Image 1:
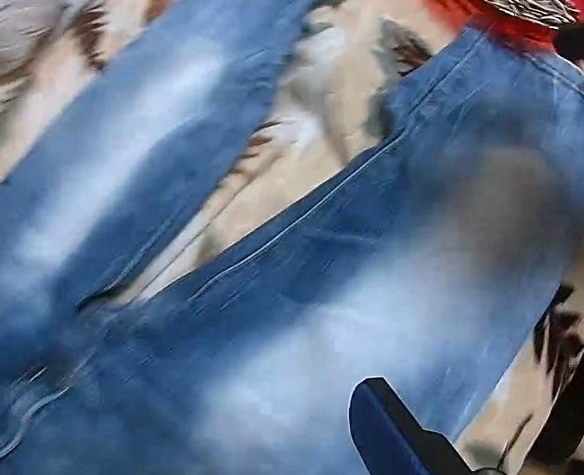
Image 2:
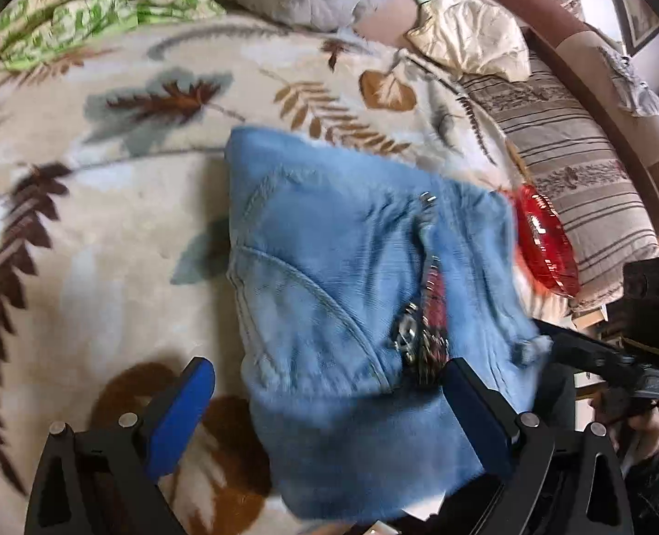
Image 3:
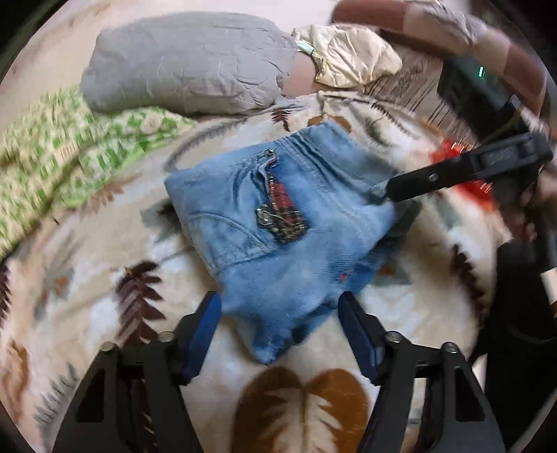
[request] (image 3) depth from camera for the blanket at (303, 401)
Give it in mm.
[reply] 122 millimetres
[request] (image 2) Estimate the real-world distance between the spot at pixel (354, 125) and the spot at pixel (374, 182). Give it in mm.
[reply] 175 millimetres
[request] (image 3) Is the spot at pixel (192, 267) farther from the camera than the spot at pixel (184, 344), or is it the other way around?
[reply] the spot at pixel (192, 267)
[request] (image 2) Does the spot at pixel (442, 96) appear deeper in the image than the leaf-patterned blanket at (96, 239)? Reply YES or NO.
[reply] YES
